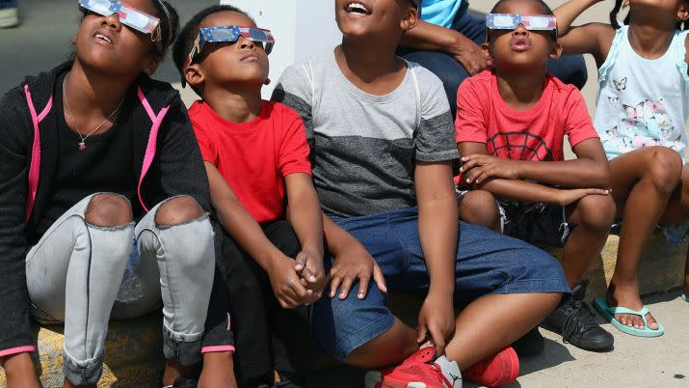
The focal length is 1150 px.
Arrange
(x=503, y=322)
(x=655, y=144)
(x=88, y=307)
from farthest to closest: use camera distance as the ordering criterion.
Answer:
(x=655, y=144) → (x=503, y=322) → (x=88, y=307)

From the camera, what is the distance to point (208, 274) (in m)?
3.13

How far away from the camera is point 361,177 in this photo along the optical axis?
12.3 ft

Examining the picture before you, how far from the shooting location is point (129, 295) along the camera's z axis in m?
3.27

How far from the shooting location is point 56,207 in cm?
325

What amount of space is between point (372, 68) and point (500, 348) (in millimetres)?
1007

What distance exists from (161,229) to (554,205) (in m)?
1.50

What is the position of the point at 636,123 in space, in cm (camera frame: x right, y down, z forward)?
(112, -27, 438)

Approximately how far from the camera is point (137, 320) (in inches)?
133

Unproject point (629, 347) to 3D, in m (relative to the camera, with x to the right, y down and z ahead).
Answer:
(1.00, 0.54, 4.02)

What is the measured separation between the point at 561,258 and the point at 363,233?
82 centimetres

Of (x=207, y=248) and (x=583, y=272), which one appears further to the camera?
(x=583, y=272)

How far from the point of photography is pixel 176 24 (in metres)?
3.54

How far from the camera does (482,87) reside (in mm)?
4065

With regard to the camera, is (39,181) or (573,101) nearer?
(39,181)

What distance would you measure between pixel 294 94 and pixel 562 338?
1299 mm

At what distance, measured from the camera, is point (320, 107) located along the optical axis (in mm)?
3733

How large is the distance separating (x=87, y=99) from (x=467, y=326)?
136cm

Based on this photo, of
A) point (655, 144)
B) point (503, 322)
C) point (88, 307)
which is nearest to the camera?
point (88, 307)

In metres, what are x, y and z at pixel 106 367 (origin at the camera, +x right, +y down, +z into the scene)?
(-0.69, 0.50, 3.33)

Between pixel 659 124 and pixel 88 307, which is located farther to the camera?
pixel 659 124

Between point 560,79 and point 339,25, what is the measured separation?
1.30 m

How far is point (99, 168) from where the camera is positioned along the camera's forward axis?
10.7 feet
